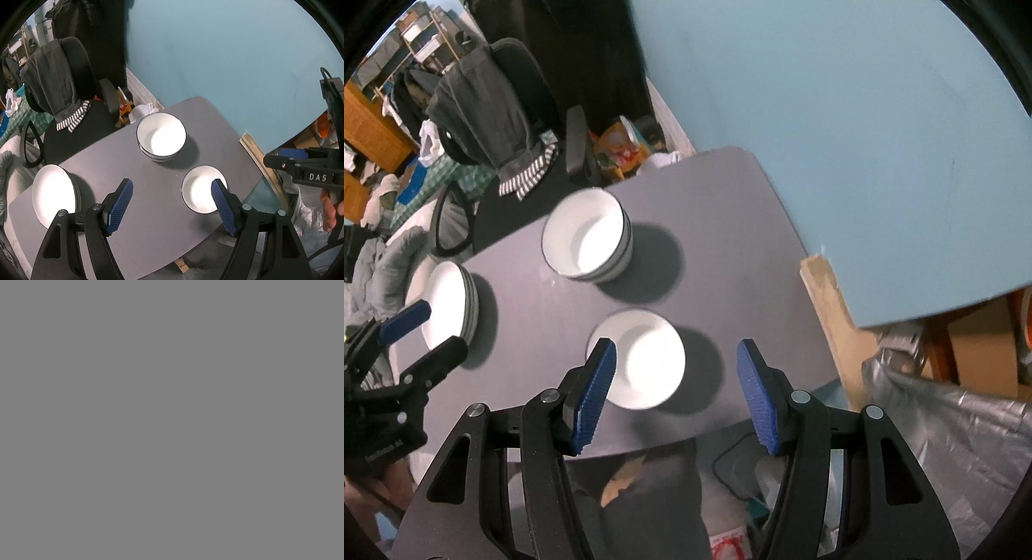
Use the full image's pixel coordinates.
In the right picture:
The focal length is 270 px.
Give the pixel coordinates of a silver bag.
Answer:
(946, 422)

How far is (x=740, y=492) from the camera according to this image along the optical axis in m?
0.795

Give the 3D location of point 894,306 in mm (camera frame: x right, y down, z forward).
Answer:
(196, 25, 181)

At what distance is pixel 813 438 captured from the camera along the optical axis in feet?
0.187

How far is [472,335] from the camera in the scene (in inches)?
13.13

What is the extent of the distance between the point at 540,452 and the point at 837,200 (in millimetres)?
288

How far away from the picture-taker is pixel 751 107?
0.990 feet

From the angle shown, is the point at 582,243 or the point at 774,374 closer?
the point at 774,374

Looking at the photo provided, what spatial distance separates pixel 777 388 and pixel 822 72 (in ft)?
0.774

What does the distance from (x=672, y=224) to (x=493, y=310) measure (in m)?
0.331

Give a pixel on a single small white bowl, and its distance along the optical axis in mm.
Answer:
(641, 358), 317 mm

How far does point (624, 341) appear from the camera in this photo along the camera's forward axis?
0.320 m

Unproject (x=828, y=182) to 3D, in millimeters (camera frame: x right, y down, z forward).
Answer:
(153, -99, 227)

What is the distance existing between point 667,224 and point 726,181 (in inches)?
4.46

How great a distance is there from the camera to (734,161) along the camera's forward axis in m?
0.382

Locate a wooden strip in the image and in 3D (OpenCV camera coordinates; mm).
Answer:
(825, 310), at (174, 37, 278)

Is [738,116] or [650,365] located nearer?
[650,365]

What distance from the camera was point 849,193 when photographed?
0.202 meters

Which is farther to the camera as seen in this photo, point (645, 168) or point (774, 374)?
point (645, 168)

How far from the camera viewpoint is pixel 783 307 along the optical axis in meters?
0.321
